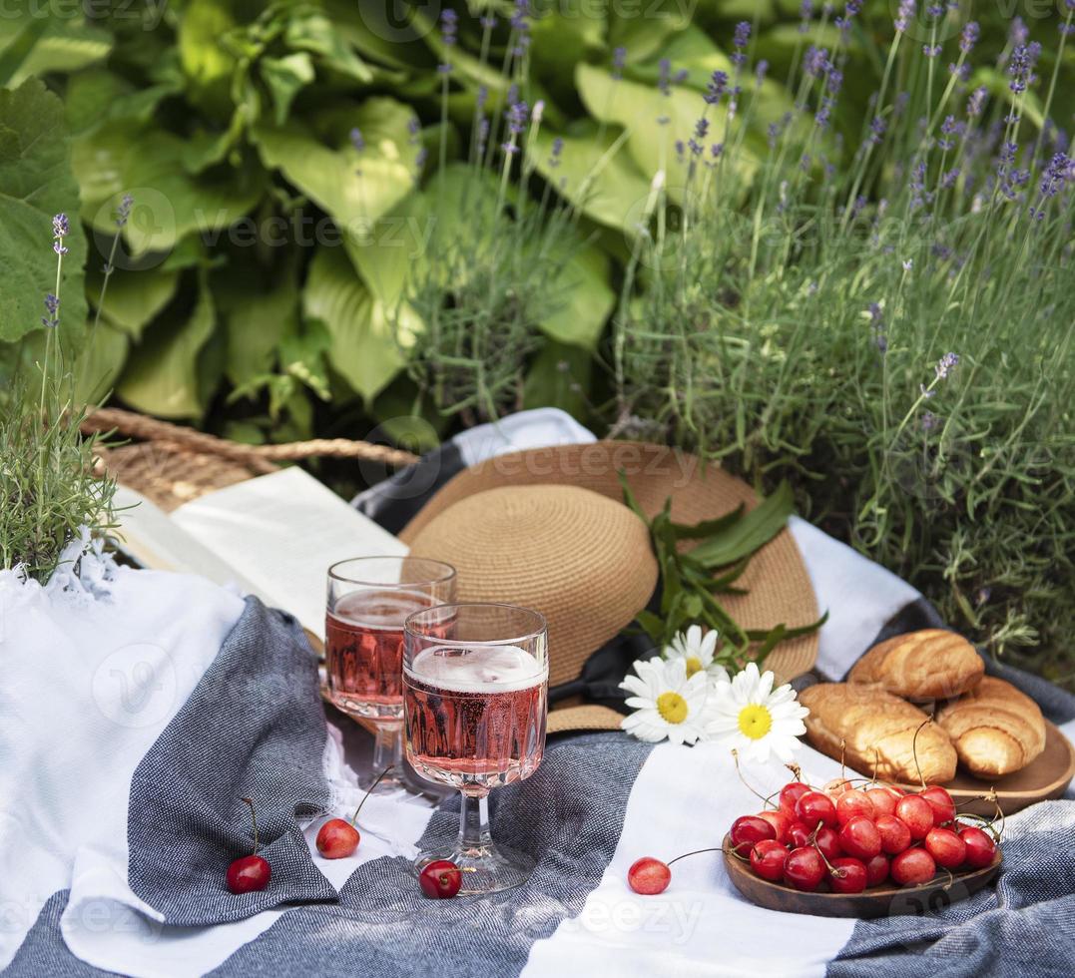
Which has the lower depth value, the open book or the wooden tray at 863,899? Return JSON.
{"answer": "wooden tray"}

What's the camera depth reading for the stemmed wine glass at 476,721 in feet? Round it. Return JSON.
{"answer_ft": 3}

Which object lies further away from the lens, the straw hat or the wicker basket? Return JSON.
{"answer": "wicker basket"}

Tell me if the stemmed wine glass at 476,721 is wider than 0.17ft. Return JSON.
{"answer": true}

